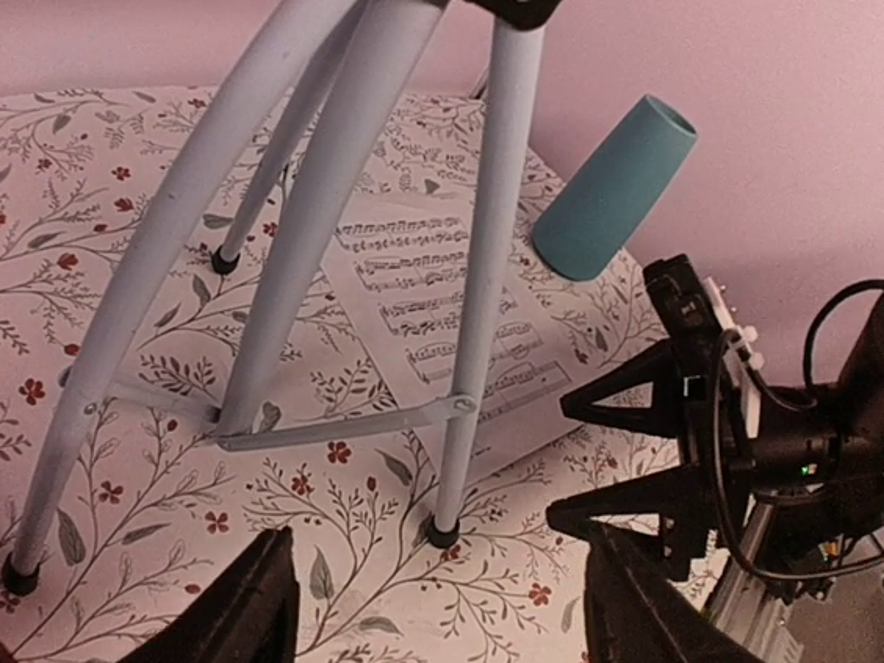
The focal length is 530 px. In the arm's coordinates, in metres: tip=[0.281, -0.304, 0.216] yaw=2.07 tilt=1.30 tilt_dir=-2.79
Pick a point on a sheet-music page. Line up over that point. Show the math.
Sheet-music page: pixel (393, 263)
Where the gripper would land: (248, 649)
Error right in the image ≈ 0.059 m
Error up in the image ≈ 0.330 m
Image right, in the arm's axes = (cos(yaw), sin(yaw)) = (cos(2.07), sin(2.07)) = (-0.479, 0.878)
Image up, in the arm's axes = (-sin(yaw), cos(yaw)) = (-0.878, -0.479)
Move = error right · image right + error up · image up = 0.059 · (-0.479, 0.878) + 0.330 · (-0.878, -0.479) = (-0.318, -0.106) m
Target = tip + move = (0.281, -0.304) + (-0.318, -0.106) = (-0.037, -0.410) m
Length of the move = √((-0.318)² + (-0.106)²) = 0.335 m
Lined up to begin with (within 0.02 m)? 0.335 ≥ 0.02, so no
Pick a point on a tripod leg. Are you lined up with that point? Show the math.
Tripod leg: pixel (401, 19)
Where the gripper would land: (248, 649)
Error right in the image ≈ -0.041 m (as if seen from straight overhead; perspective puts the point's pixel right of the landing spot)
Error up in the image ≈ 0.102 m
Image right, in the arm's axes = (cos(yaw), sin(yaw)) = (cos(2.07), sin(2.07)) = (-0.479, 0.878)
Image up, in the arm's axes = (-sin(yaw), cos(yaw)) = (-0.878, -0.479)
Move = error right · image right + error up · image up = -0.041 · (-0.479, 0.878) + 0.102 · (-0.878, -0.479) = (-0.070, -0.085) m
Target = tip + move = (0.281, -0.304) + (-0.070, -0.085) = (0.211, -0.389) m
Length of the move = √((-0.070)² + (-0.085)²) = 0.110 m
Lined up (within 0.02 m)? 0.110 ≥ 0.02, so no
